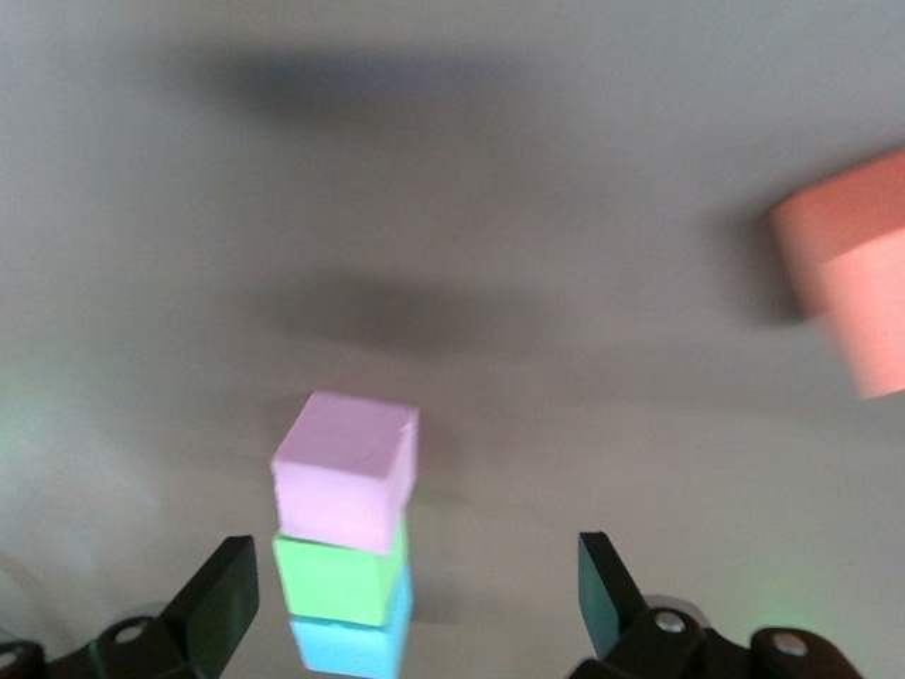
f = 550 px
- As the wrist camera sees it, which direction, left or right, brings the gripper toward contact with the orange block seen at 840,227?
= right
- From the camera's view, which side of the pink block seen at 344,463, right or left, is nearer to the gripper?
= right
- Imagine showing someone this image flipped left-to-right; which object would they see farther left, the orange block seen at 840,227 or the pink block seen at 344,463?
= the orange block
